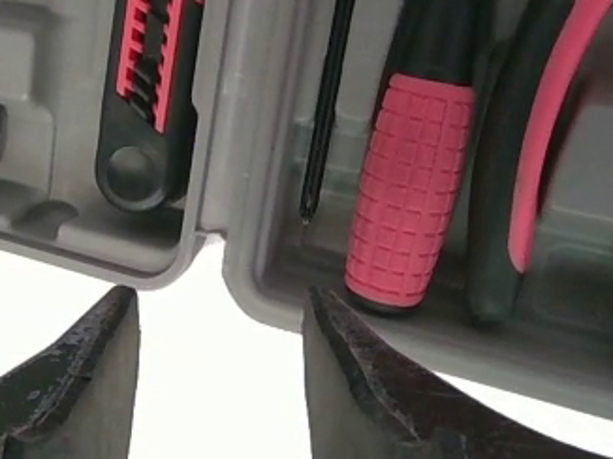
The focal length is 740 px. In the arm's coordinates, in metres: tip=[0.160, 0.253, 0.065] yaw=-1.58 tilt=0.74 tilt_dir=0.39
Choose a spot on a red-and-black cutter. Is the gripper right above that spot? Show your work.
Red-and-black cutter: at (149, 119)
Going straight down, the gripper lands at: (269, 254)
Gap right in the image ≈ -0.032 m
Gap up in the image ≈ 0.033 m
Image right, in the arm's axes = (cos(yaw), sin(yaw)) = (cos(-1.58), sin(-1.58)) = (-0.009, -1.000)
Image up, in the arm's axes = (-sin(yaw), cos(yaw)) = (1.000, -0.009)
Move = gap right × image right + gap up × image up = -0.032 × (-0.009, -1.000) + 0.033 × (1.000, -0.009) = (0.033, 0.032) m
Target = tip + move = (0.160, 0.253) + (0.033, 0.032) = (0.193, 0.285) m
Length of the move = √(0.033² + 0.032²) = 0.046 m
Lined up (within 0.02 m)? 0.046 ≥ 0.02, so no
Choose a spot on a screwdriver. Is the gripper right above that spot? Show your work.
Screwdriver: at (412, 172)
Going straight down, the gripper lands at: (269, 254)
Gap right in the image ≈ 0.034 m
Gap up in the image ≈ 0.023 m
Image right, in the arm's axes = (cos(yaw), sin(yaw)) = (cos(-1.58), sin(-1.58)) = (-0.009, -1.000)
Image up, in the arm's axes = (-sin(yaw), cos(yaw)) = (1.000, -0.009)
Move = gap right × image right + gap up × image up = 0.034 × (-0.009, -1.000) + 0.023 × (1.000, -0.009) = (0.023, -0.034) m
Target = tip + move = (0.160, 0.253) + (0.023, -0.034) = (0.183, 0.219) m
Length of the move = √(0.023² + (-0.034)²) = 0.041 m
Lined up (within 0.02 m)? 0.041 ≥ 0.02, so no
